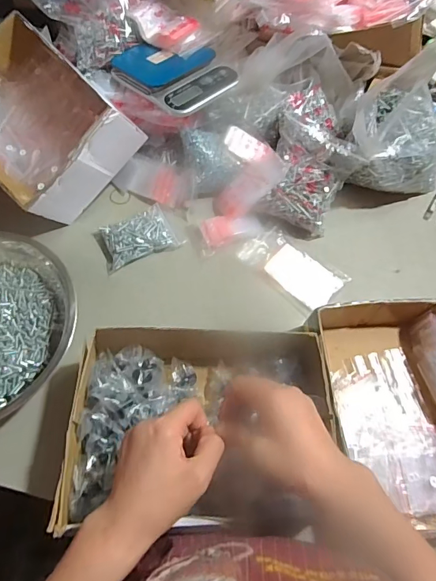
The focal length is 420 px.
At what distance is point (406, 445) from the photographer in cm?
55.1

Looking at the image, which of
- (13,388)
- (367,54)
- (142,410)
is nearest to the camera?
(142,410)

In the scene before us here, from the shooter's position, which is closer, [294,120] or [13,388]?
[13,388]

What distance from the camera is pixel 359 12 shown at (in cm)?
63.3

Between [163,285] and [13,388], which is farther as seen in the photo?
[163,285]

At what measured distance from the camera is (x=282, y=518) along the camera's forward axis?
45.3 cm

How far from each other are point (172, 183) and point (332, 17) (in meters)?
0.37

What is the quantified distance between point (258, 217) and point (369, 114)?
0.783 feet

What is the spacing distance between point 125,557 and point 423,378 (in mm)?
423

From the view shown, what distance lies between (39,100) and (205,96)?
29.4 cm

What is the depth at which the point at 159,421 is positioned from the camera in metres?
0.40

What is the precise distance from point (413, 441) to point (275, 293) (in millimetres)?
253

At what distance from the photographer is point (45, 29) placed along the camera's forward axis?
0.73 m

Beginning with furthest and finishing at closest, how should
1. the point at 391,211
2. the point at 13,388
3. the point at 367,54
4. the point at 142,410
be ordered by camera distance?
the point at 391,211 → the point at 367,54 → the point at 13,388 → the point at 142,410

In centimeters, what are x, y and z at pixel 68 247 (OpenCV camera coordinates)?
(-22.4, -6.8, 62.5)

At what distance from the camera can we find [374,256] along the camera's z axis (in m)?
0.67

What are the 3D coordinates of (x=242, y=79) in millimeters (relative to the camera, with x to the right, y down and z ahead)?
(39, -341, 629)

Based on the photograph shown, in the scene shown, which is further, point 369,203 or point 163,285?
point 369,203

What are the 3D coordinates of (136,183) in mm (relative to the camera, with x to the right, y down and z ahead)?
(-137, -184, 684)

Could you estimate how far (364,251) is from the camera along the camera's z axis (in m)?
0.67

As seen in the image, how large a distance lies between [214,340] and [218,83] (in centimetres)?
39.7

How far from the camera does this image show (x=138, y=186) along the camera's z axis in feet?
2.24

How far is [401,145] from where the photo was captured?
0.59 m
